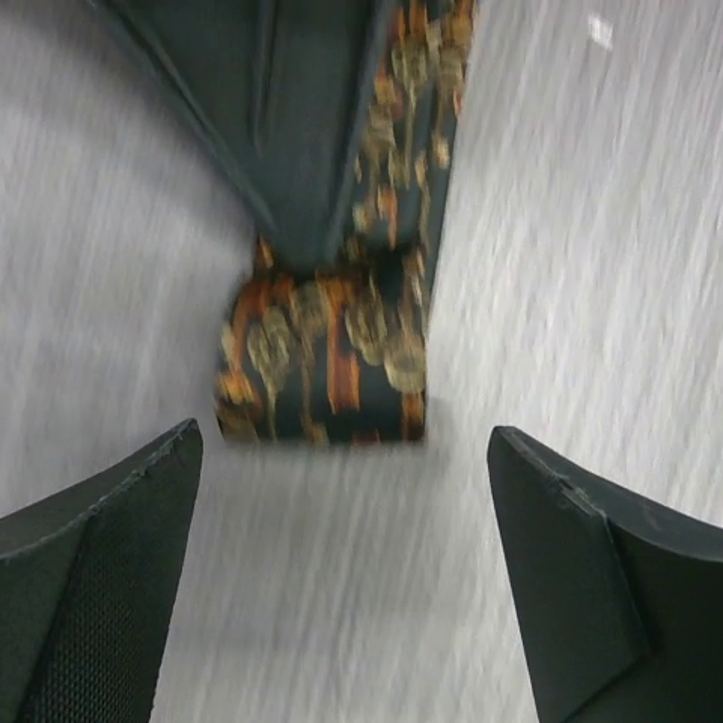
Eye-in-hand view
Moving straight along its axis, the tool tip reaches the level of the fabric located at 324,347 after 0.020 m.
